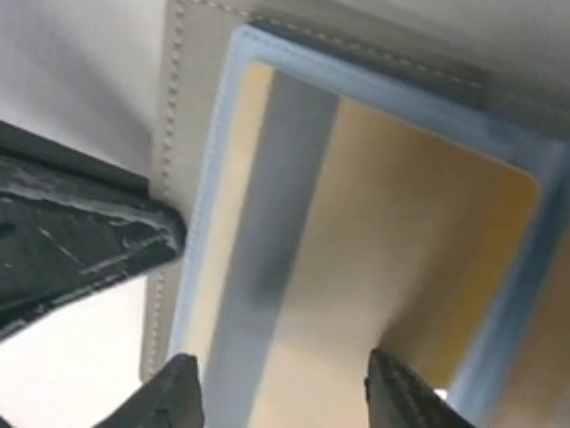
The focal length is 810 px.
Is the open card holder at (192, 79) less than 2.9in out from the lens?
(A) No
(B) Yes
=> A
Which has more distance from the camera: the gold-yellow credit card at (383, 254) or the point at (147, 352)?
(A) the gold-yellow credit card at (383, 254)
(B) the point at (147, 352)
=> B
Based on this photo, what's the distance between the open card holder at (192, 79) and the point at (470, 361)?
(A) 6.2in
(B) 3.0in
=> B
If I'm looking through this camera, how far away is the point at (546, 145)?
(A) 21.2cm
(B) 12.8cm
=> B
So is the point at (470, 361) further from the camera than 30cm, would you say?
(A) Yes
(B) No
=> B
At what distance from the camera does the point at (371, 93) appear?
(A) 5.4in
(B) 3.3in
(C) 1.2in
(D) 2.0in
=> A
